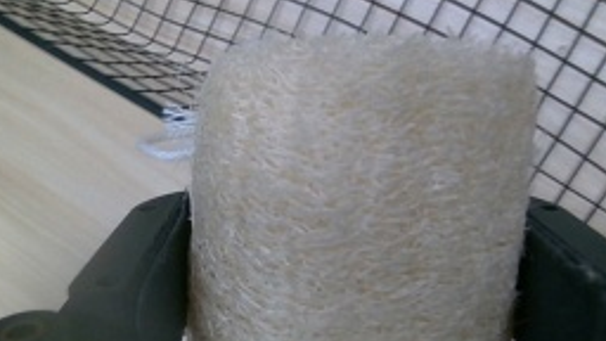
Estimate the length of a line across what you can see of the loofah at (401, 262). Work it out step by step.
Actual size ≈ 5.2 cm
Opposite edges: (191, 252), (518, 269)
Apparent size = √((518 - 191)² + (269 - 252)²) = 327 px
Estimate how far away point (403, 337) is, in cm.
7.5
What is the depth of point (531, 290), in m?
0.084
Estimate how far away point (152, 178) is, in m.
0.264
